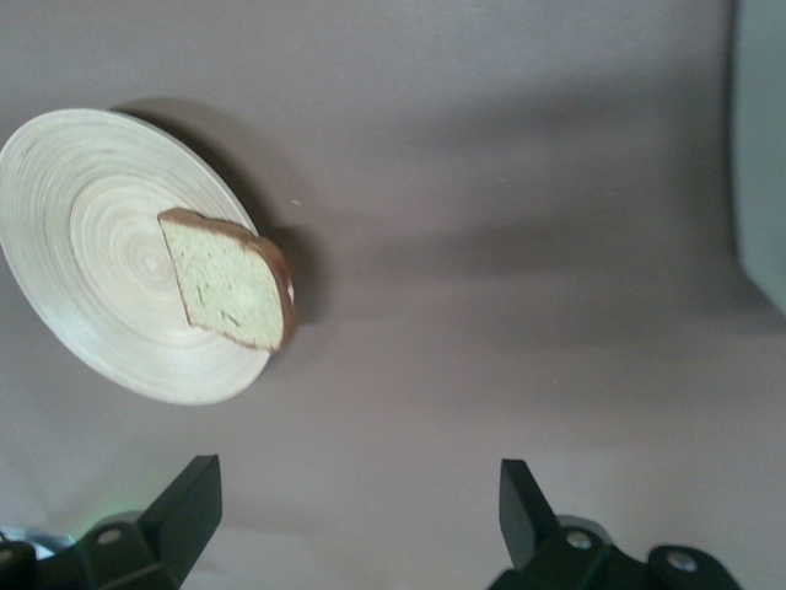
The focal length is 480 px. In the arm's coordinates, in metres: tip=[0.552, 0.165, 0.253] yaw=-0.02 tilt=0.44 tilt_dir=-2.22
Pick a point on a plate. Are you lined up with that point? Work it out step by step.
Plate: at (89, 177)
Where the gripper would land: (463, 231)
Error right in the picture ≈ -0.346 m
Error up in the picture ≈ 0.032 m
Picture right, in the arm's axes = (cos(yaw), sin(yaw)) = (cos(-0.02), sin(-0.02)) = (1.000, -0.020)
Picture up, in the arm's axes = (-sin(yaw), cos(yaw)) = (0.020, 1.000)
Move = error right × picture right + error up × picture up = -0.346 × (1.000, -0.020) + 0.032 × (0.020, 1.000) = (-0.345, 0.039) m
Goal = tip + move = (0.552, 0.165) + (-0.345, 0.039) = (0.207, 0.204) m
Length of the move = √((-0.345)² + 0.039²) = 0.347 m
Lined up (within 0.02 m)? 0.347 ≥ 0.02, so no
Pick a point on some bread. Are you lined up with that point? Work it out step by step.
Bread: at (230, 271)
Where the gripper would land: (463, 231)
Error right in the picture ≈ -0.186 m
Error up in the picture ≈ -0.032 m
Picture right, in the arm's axes = (cos(yaw), sin(yaw)) = (cos(-0.02), sin(-0.02)) = (1.000, -0.020)
Picture up, in the arm's axes = (-sin(yaw), cos(yaw)) = (0.020, 1.000)
Move = error right × picture right + error up × picture up = -0.186 × (1.000, -0.020) + (-0.032) × (0.020, 1.000) = (-0.187, -0.028) m
Goal = tip + move = (0.552, 0.165) + (-0.187, -0.028) = (0.365, 0.137) m
Length of the move = √((-0.187)² + (-0.028)²) = 0.189 m
Lined up (within 0.02 m)? 0.189 ≥ 0.02, so no
